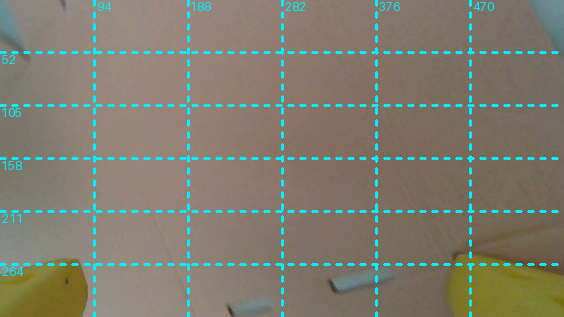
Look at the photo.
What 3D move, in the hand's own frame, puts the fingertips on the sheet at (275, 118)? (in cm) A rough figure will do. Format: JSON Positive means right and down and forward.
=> {"right_cm": 0, "down_cm": -3, "forward_cm": 4}
